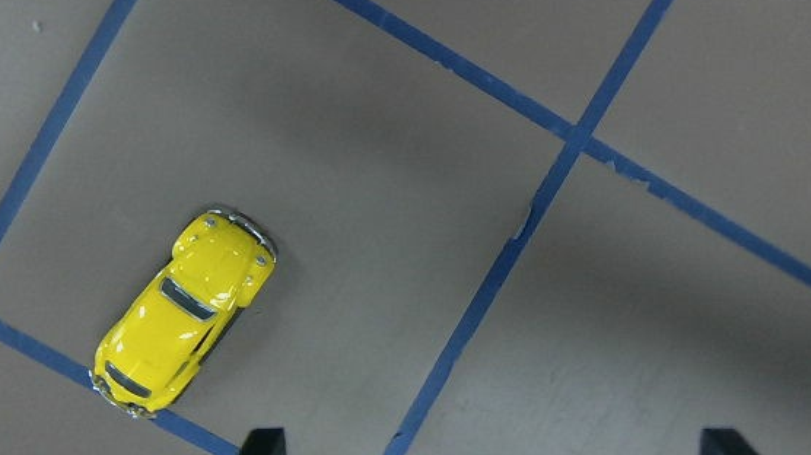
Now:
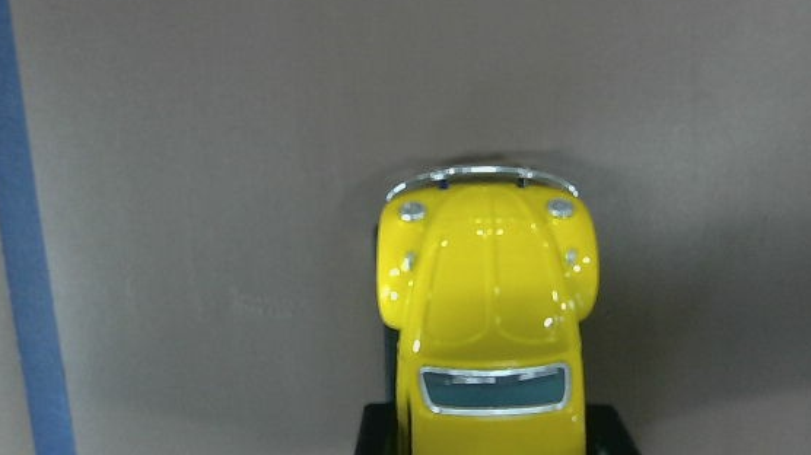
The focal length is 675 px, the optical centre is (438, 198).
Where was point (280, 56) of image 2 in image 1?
[198, 188]
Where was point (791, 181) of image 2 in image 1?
[418, 331]
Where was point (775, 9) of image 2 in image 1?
[434, 248]
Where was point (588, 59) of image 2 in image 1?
[340, 240]
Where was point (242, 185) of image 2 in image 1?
[158, 240]
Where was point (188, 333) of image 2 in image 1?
[105, 300]
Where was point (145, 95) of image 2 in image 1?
[129, 183]
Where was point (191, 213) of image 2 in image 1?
[129, 244]
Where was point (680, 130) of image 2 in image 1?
[373, 288]
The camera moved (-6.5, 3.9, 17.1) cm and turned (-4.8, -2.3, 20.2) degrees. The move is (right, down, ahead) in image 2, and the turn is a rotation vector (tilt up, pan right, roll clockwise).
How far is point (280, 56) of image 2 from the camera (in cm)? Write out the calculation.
Match in image 1: (198, 188)
Lens distortion: small
With the camera's turn undone = (198, 188) rotated by (4.8, 2.3, -20.2) degrees = (229, 211)
Shift in y = 211 − 56 = 155 px
Pixels from centre = 211 − 198 = 13 px
Depth = (focal length × move down − pixels from centre × move ahead) / shift = (675 × 3.9 − 13 × 17.1) / 155 = (2632.5 − 222.3) / 155 = 2410.2 / 155 = 15.5 cm
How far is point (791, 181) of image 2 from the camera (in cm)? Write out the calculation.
Match in image 1: (418, 331)
Lens distortion: small
With the camera's turn undone = (418, 331) rotated by (4.8, 2.3, -20.2) degrees = (481, 268)
Shift in x = 481 − 791 = -310 px
Pixels from centre = 481 − 438 = 43 px
Depth = (focal length × move right − pixels from centre × move ahead) / shift = (675 × (-6.5) − 43 × 17.1) / (-310) = (-4387.5 − 735.3) / (-310) = -5122.8 / (-310) = 16.5 cm
